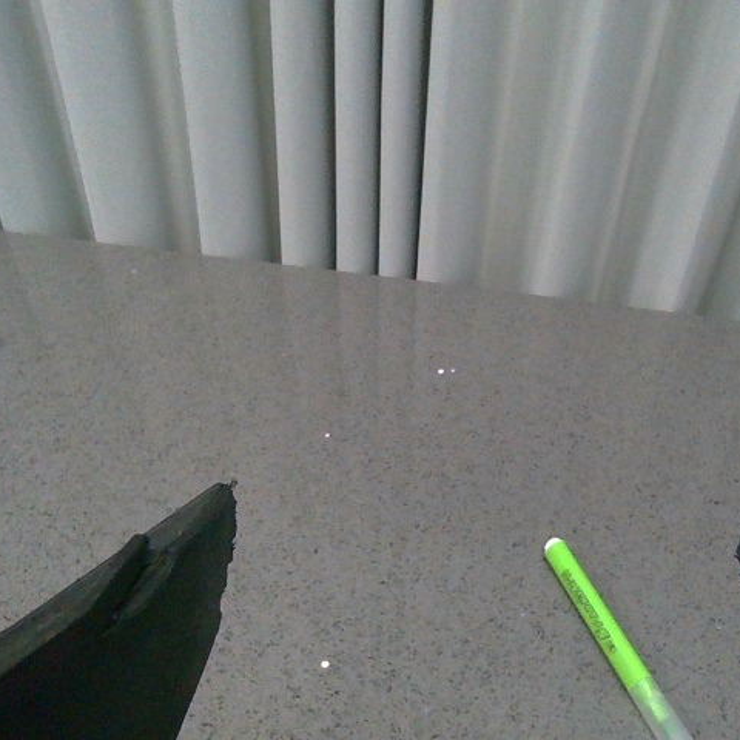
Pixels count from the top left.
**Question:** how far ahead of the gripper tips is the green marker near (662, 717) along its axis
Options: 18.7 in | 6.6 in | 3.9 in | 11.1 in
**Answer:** 3.9 in

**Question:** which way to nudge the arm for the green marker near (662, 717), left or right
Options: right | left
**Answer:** right

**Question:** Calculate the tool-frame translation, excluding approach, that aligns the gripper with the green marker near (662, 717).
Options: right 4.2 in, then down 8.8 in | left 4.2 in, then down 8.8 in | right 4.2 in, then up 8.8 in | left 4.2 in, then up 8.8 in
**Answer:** right 4.2 in, then down 8.8 in

